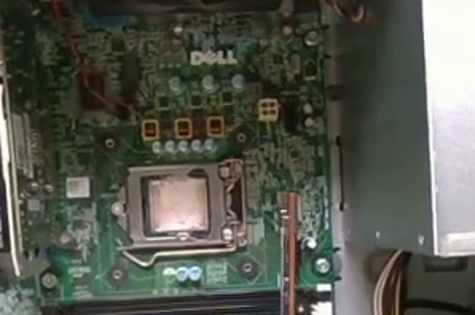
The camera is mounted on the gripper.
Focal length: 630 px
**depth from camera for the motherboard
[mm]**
361

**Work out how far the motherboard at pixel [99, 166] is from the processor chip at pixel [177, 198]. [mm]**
49

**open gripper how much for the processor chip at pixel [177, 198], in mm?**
33

